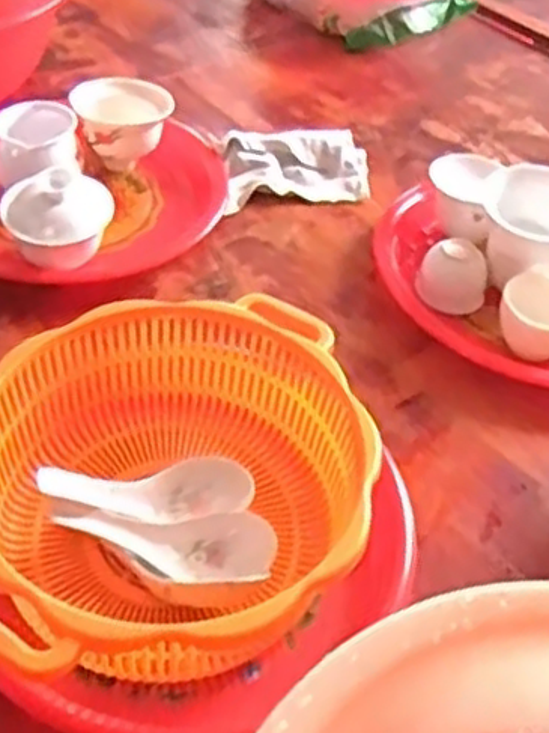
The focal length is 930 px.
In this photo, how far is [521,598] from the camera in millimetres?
443

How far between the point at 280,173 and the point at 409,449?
1.024 feet

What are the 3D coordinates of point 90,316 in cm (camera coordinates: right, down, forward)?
(-11.3, -3.2, 58.1)

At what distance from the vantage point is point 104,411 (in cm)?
62.2

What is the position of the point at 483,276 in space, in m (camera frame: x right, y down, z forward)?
(0.162, -0.071, 0.725)

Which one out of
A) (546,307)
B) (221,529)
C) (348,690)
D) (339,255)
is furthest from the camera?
(339,255)

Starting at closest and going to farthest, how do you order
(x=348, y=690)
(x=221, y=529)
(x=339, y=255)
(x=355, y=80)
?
1. (x=348, y=690)
2. (x=221, y=529)
3. (x=339, y=255)
4. (x=355, y=80)

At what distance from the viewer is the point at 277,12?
1122 mm

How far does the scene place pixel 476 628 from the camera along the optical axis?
434 millimetres

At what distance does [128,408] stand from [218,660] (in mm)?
188

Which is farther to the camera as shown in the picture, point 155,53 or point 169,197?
point 155,53

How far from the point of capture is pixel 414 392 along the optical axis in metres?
0.671

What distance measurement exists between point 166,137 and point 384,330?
0.286 meters

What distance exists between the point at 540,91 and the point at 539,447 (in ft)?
1.756

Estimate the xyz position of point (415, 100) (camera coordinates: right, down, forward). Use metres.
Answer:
(0.155, -0.289, 0.986)

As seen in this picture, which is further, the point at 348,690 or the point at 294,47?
the point at 294,47

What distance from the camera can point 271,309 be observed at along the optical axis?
0.593 m

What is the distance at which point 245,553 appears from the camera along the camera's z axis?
0.535m

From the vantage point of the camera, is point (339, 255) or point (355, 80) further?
point (355, 80)

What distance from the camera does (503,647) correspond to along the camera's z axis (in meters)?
0.438

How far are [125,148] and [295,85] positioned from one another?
283mm

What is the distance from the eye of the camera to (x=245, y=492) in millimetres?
573
